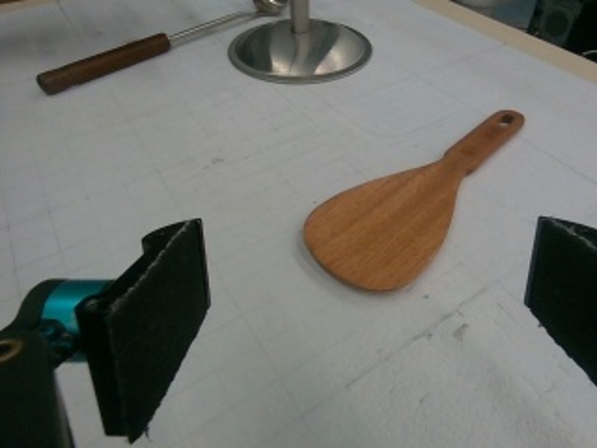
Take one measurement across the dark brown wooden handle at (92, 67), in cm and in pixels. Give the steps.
True span ~ 12.4 cm
Edges: (39, 86), (168, 41)
Span in pixels = sqrt((168 - 39)**2 + (86 - 41)**2) = 137 px
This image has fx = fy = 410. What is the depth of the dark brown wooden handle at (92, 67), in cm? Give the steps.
Depth = focal length * true span / span in pixels = 410 * 12.4 / 137 = 37.1 cm
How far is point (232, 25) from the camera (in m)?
0.46
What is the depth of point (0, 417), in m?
0.05
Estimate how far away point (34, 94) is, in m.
0.36
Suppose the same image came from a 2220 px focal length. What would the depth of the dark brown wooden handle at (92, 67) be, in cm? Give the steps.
Depth = focal length * true span / span in pixels = 2220 * 12.4 / 137 = 200.9 cm
